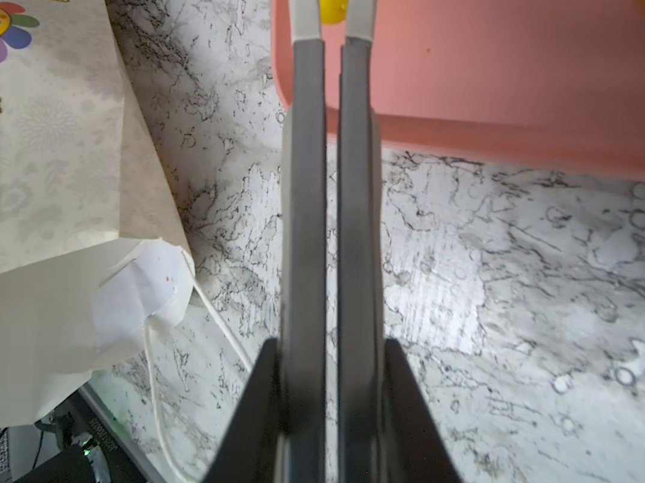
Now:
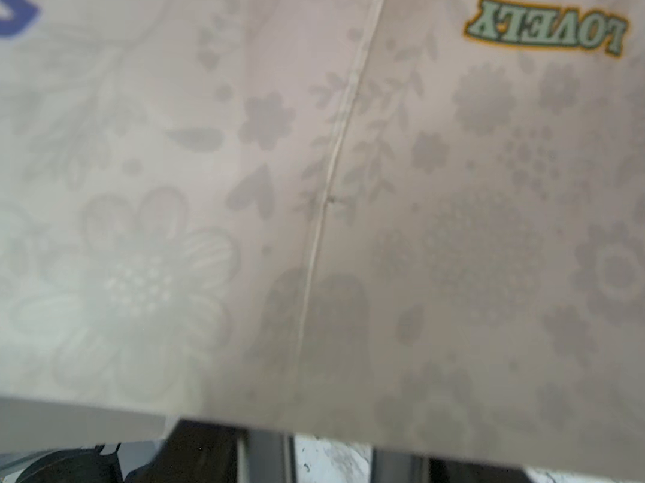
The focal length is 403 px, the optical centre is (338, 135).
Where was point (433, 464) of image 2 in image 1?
on the gripper
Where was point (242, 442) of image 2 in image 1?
on the gripper
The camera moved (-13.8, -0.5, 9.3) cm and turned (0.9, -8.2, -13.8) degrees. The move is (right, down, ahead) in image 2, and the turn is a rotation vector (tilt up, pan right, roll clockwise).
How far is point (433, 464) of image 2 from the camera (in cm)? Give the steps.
Match in image 1: it moves with the camera, so can't triangulate
Depth: about 5.8 cm
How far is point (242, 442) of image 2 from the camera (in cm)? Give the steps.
Match in image 1: it moves with the camera, so can't triangulate
Depth: about 6.3 cm
